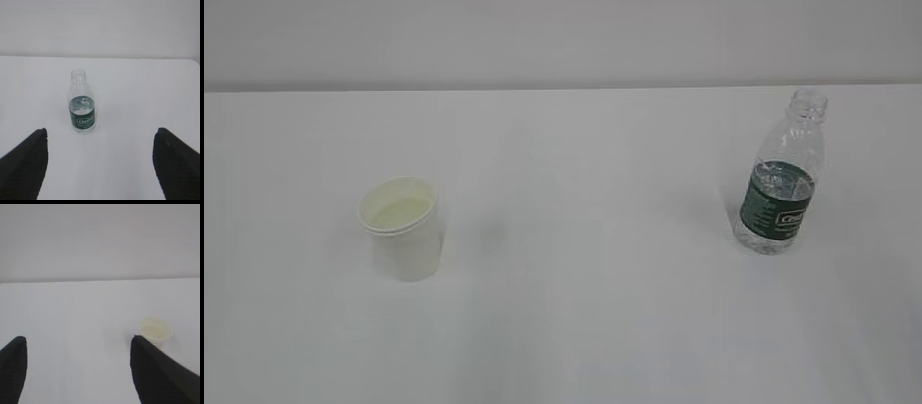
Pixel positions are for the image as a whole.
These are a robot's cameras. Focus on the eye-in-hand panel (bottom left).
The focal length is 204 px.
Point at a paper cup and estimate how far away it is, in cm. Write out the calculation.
Position in the image: (155, 331)
Endpoints: (143, 320), (167, 339)
Size in pixels = √((167 − 143)² + (339 − 320)²) = 31 px
Actual size ≈ 6.6 cm
Distance from the camera = focal length × actual size ÷ size in pixels = 204 × 6.6 ÷ 31 = 43.4 cm
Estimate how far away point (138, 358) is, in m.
0.106
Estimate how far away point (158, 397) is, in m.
0.085
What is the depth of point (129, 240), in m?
0.675
